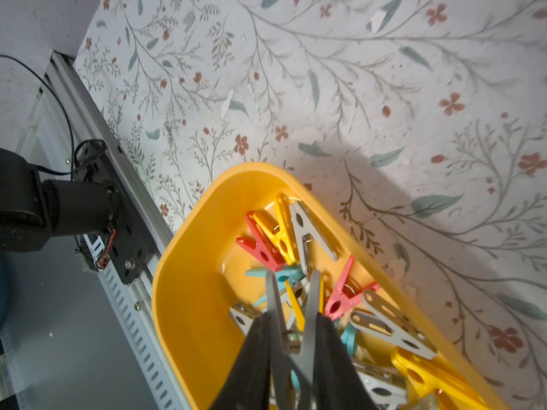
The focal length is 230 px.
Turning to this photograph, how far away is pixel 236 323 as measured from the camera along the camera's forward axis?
0.222 m

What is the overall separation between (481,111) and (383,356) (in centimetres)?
17.6

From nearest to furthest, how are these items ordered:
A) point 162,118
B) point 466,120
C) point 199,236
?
point 466,120 → point 199,236 → point 162,118

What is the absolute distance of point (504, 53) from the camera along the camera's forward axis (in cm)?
13.5

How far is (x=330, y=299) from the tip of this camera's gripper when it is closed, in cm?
9.0

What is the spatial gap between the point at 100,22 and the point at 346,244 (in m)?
0.484

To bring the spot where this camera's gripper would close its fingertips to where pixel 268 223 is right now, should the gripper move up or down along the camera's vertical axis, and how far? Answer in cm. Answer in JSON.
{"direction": "up", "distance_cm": 3.3}

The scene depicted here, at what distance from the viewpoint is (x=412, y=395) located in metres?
0.152

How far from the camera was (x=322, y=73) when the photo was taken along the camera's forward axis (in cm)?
19.6

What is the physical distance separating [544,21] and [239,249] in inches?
10.57

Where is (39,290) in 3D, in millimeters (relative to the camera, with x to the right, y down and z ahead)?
(-424, 146, 457)

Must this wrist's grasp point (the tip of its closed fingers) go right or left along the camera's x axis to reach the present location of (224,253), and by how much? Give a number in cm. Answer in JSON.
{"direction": "left", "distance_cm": 5.7}

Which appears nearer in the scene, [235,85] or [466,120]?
[466,120]

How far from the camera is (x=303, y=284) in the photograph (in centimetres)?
18.8

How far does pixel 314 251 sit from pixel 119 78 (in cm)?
35.8

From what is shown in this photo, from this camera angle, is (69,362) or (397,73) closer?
(397,73)

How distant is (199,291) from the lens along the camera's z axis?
0.226 metres

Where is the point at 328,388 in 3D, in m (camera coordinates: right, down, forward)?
(0.015, 0.047, 0.063)

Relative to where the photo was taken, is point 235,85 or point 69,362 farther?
point 69,362

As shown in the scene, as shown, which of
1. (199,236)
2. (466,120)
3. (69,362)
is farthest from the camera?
(69,362)

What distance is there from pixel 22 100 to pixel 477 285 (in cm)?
72.2

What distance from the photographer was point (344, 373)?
0.065 meters

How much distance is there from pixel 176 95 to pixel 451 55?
27.8 cm

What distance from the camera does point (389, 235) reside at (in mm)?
169

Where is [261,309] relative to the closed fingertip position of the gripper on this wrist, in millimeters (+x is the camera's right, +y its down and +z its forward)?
(-19, 42, 122)

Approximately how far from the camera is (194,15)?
0.896ft

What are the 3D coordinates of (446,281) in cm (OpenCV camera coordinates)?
(12.1, 4.9, 15.1)
